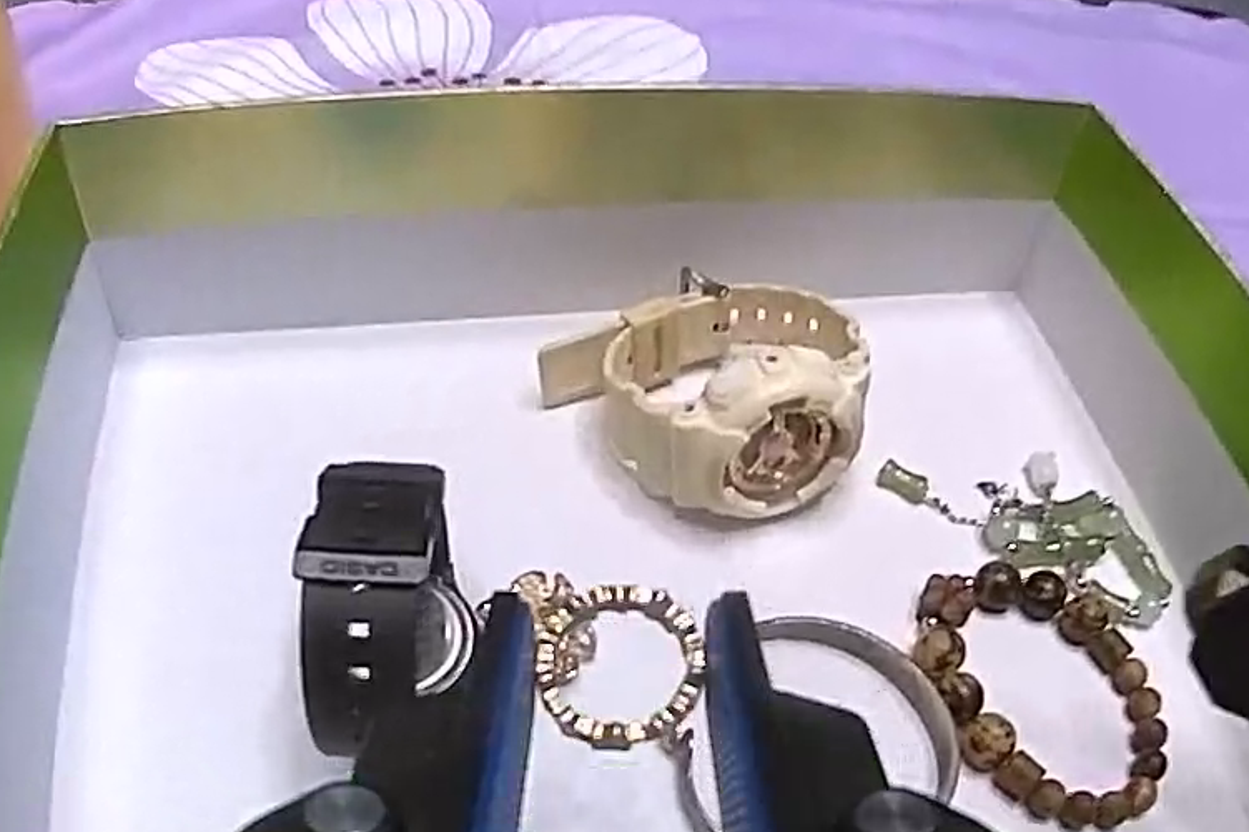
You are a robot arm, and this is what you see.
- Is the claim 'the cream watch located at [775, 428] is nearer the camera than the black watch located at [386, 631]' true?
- no
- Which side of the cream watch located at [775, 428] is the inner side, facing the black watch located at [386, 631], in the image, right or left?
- left
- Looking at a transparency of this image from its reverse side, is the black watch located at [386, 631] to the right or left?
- right
